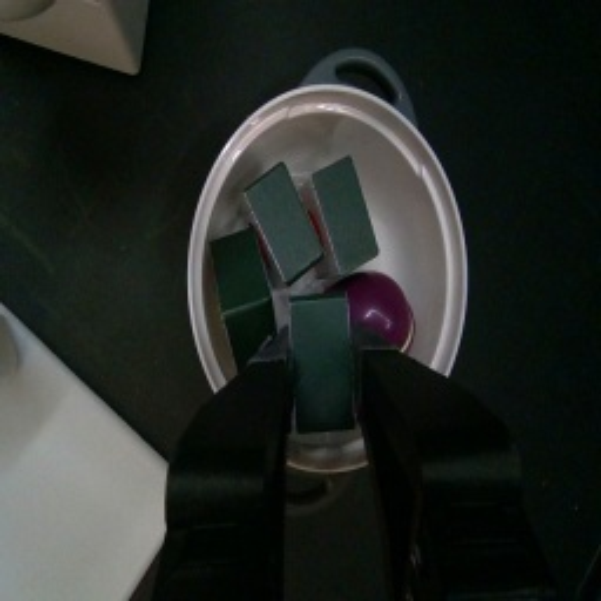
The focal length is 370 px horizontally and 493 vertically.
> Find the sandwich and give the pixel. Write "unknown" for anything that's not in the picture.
unknown
> How far off is the spot at pixel (383, 165) from the spot at pixel (165, 139)? I need it in centimetres. Roughly is fine.
11
> what is distance of the spot at pixel (127, 186) to the camera
I need it in centimetres. Roughly is fine.
18
> From where this photo was taken, how far away is the grey pot at (414, 170)? I need it in centimetres. Roughly is fine. Write "unknown" for anything that's not in the picture.
17
